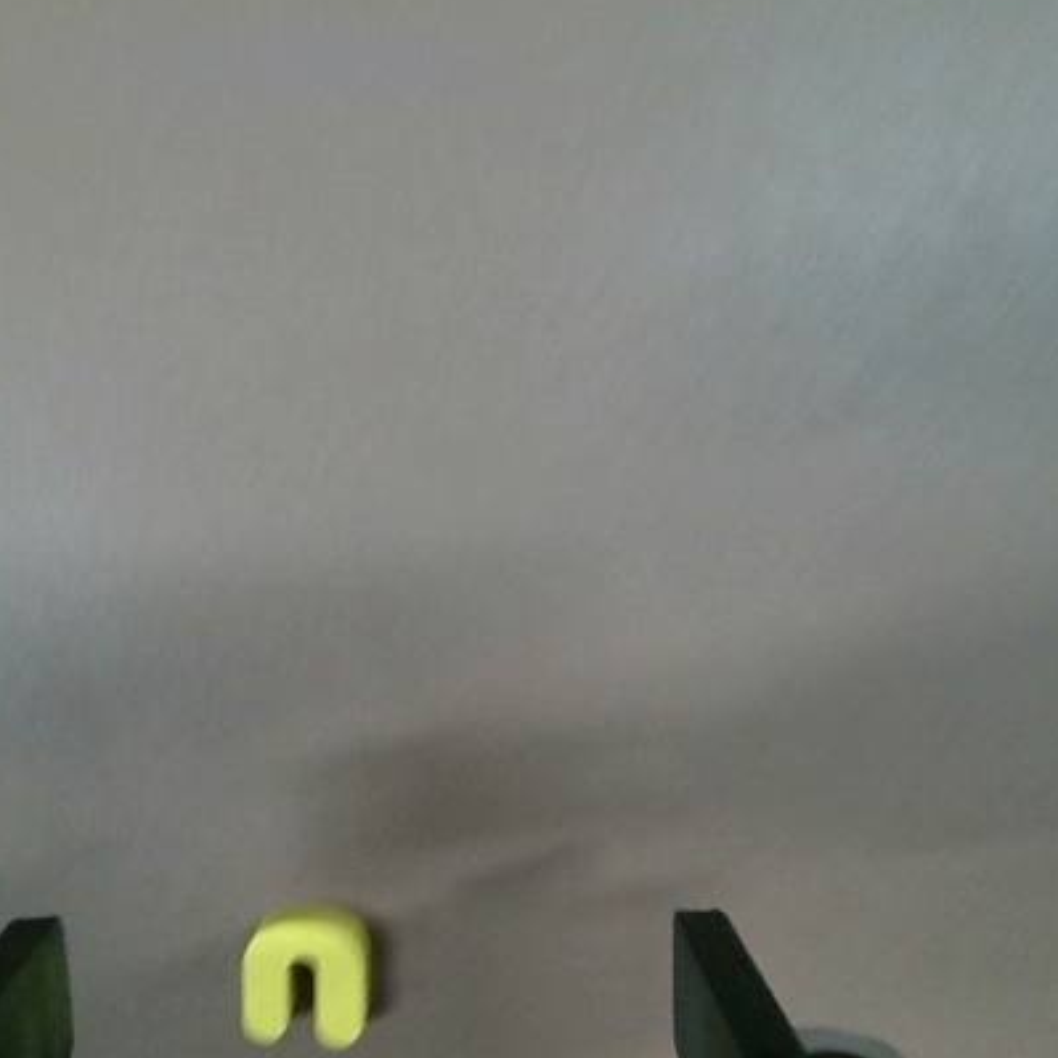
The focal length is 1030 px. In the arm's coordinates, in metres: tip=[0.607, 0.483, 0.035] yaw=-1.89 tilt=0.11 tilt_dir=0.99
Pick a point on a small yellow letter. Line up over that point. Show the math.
Small yellow letter: pixel (324, 937)
Spot straight below the gripper: (402, 848)
Offset right in the image ≈ -0.015 m
Offset up in the image ≈ -0.015 m
Image right, in the arm's axes = (cos(yaw), sin(yaw)) = (cos(-1.89), sin(-1.89)) = (-0.314, -0.949)
Image up, in the arm's axes = (-sin(yaw), cos(yaw)) = (0.949, -0.314)
Move = offset right * image right + offset up * image up = -0.015 * (-0.314, -0.949) + (-0.015) * (0.949, -0.314) = (-0.010, 0.019) m
Target = tip + move = (0.607, 0.483) + (-0.010, 0.019) = (0.597, 0.502) m
Distance to move = sqrt((-0.010)^2 + 0.019^2) = 0.021 m
Lined up before the move (within 0.02 m)? 0.021 >= 0.02, so no
